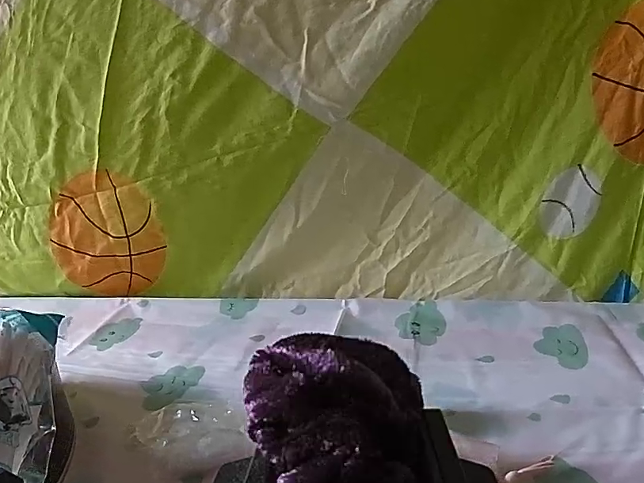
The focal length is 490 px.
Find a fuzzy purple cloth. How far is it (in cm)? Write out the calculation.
Pixel: (334, 408)
Edge pixels: (261, 453), (420, 449)
Apparent size = sqrt((420 - 261)^2 + (453 - 449)^2) = 159 px
Physical size ≈ 3.2 cm
Distance = focal length * physical size / apparent size = 490 * 3.2 / 159 = 9.9 cm
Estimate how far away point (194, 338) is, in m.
0.417
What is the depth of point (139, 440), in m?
0.279
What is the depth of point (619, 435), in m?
0.254
